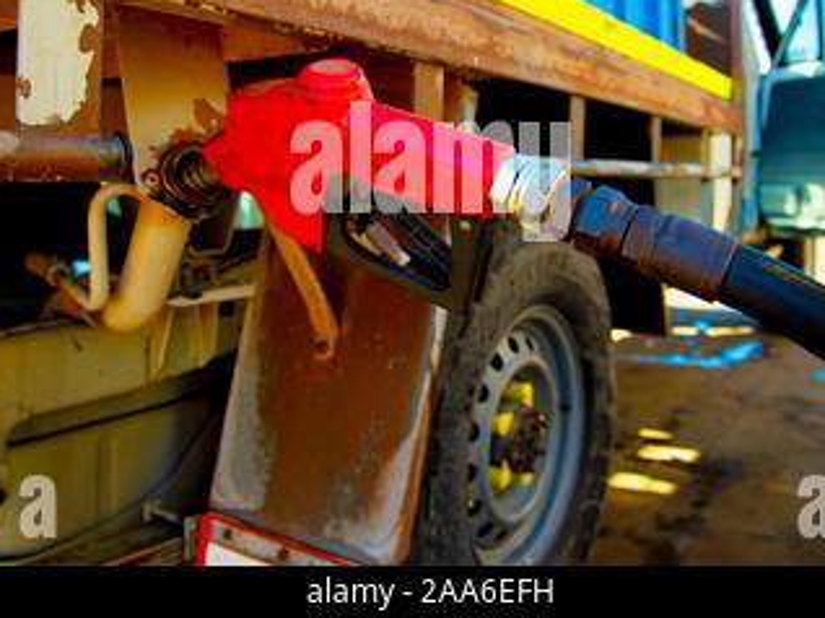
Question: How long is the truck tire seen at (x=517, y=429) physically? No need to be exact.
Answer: Estimated 2ft.

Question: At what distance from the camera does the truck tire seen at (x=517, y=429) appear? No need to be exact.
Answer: Its depth is about 6ft.

